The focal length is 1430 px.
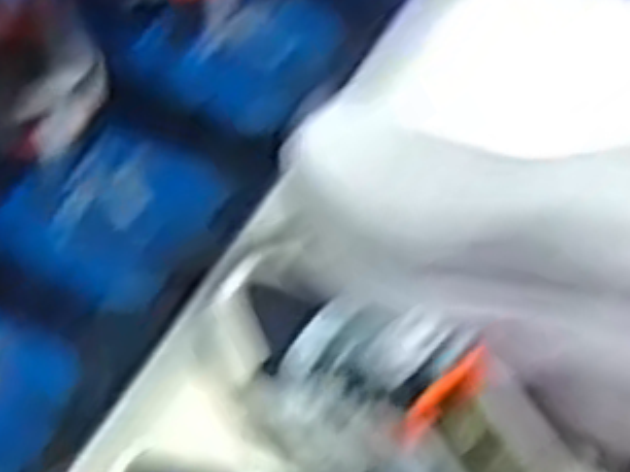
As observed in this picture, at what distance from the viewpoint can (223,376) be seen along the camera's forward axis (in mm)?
720

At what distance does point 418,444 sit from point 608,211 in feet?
0.428

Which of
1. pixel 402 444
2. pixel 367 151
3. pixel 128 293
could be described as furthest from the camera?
pixel 128 293

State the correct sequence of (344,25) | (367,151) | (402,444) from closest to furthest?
(402,444)
(367,151)
(344,25)

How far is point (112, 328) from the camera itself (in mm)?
784

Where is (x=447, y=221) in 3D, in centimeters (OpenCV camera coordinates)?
(6.0, -0.6, 65.5)

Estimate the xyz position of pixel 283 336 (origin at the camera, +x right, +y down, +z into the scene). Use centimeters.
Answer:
(-1.6, 4.9, 70.0)

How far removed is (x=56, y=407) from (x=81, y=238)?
10.3 cm

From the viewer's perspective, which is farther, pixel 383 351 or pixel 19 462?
pixel 19 462

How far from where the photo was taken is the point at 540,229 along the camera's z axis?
2.105 ft

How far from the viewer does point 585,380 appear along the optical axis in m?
0.680

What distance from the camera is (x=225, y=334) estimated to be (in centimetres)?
69.9

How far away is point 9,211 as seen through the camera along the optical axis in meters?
0.793

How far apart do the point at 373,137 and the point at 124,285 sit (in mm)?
176

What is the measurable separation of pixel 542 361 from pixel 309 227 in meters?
0.129

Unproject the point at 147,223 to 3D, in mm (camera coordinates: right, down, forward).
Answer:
(-95, -7, 810)

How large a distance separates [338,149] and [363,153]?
0.48 inches

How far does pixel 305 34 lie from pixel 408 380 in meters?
0.338

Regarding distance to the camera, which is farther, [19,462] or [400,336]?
[19,462]

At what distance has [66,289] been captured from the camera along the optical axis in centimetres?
78.5

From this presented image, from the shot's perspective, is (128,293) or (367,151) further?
(128,293)

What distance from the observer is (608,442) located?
708 millimetres

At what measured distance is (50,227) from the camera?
31.21 inches
